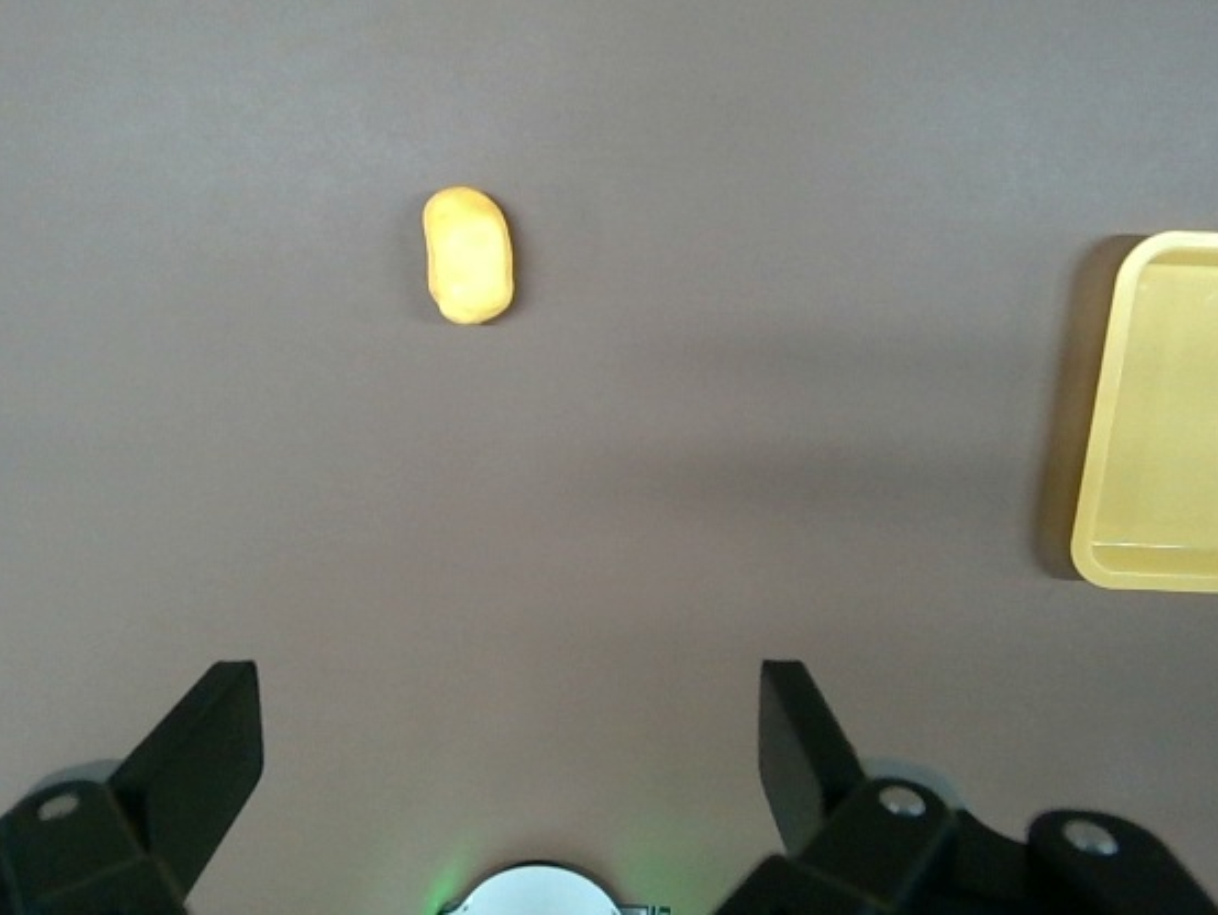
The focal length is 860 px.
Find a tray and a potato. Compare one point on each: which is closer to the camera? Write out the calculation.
Tray: at (1175, 408), depth ≈ 61.5 cm
Potato: at (467, 254), depth ≈ 55.6 cm
Compare the depths: 55.6 < 61.5
Answer: potato
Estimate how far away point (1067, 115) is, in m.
0.577
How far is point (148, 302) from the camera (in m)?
0.616
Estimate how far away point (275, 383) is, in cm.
62.6
